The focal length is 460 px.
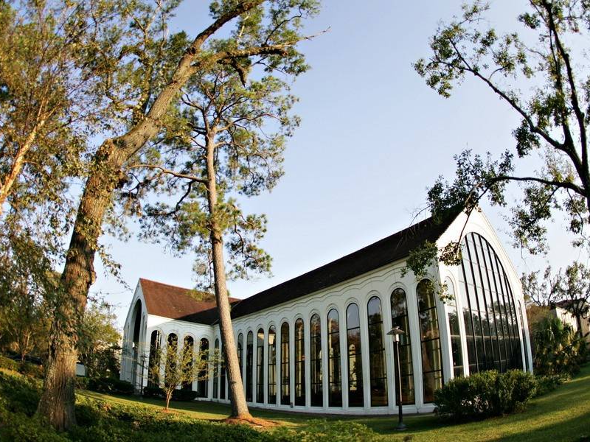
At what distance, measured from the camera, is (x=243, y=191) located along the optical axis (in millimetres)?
23390

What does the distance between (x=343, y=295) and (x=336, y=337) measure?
2.48 metres

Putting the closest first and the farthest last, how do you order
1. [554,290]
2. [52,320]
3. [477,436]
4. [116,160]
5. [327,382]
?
1. [52,320]
2. [116,160]
3. [477,436]
4. [327,382]
5. [554,290]

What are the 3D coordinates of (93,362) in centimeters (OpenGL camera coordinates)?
(-362, -253, -812)

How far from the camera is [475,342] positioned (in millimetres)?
21403

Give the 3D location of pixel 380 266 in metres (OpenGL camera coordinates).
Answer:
(4.38, -2.34, -23.64)

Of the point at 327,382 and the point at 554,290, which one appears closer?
the point at 327,382

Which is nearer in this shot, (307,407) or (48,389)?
(48,389)

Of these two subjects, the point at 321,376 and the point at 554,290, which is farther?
the point at 554,290

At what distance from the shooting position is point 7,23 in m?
8.21

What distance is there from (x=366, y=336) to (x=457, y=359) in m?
5.11

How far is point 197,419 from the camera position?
15.9m

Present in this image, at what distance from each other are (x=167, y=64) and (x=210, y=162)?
8404 millimetres

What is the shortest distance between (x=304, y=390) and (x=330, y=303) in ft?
19.4

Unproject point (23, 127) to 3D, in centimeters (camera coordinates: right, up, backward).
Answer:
(-489, 170, -815)

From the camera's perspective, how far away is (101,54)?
32.3ft

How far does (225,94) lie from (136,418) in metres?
14.1

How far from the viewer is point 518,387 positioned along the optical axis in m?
16.0

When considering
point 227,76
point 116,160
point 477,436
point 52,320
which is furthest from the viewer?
point 227,76

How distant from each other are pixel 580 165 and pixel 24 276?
1322 cm

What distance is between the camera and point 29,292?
25.0 ft

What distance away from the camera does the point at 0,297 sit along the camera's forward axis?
7.39 m

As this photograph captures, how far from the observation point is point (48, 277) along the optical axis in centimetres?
768
